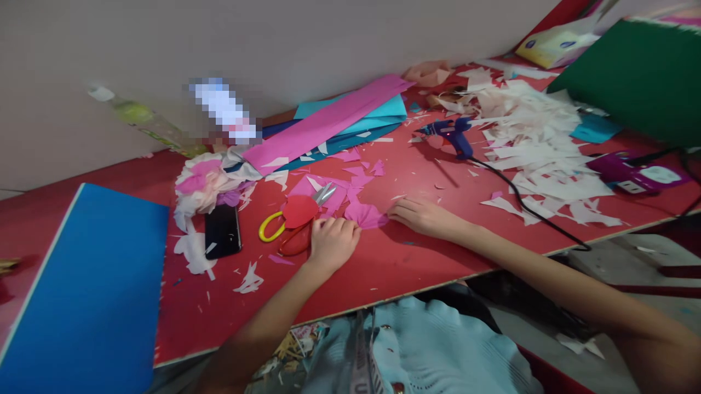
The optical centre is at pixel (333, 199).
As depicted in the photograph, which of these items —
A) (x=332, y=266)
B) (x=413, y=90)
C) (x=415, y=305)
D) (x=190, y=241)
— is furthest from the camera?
(x=413, y=90)

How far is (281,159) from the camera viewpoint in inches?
16.77

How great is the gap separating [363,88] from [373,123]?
142 millimetres

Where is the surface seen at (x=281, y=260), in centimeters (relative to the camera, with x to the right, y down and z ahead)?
(-9.8, 15.3, 32.2)

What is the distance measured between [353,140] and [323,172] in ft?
0.464

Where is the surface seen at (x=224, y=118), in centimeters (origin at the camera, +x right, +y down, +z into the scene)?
(-25.2, -24.8, 39.5)

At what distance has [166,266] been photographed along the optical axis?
0.355 meters

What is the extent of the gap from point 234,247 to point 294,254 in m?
0.130

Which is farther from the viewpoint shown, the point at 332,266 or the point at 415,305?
the point at 415,305

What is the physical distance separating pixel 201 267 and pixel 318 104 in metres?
0.605

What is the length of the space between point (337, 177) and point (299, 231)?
0.576ft

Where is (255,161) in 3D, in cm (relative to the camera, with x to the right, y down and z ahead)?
(-19.6, -12.4, 42.9)

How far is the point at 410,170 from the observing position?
14.73 inches

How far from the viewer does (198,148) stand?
471mm

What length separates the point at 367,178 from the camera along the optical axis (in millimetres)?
377

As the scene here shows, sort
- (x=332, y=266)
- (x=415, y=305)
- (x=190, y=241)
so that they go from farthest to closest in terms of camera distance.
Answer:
(x=190, y=241) → (x=415, y=305) → (x=332, y=266)

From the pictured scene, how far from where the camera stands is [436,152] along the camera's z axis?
0.389 meters

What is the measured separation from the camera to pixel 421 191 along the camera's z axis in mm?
347

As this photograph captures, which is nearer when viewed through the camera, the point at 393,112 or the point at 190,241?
the point at 190,241

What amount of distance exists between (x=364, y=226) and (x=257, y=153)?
0.354 m

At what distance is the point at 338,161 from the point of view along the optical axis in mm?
412

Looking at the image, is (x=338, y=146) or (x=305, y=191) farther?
(x=338, y=146)

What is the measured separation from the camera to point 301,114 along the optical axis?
1.529 ft
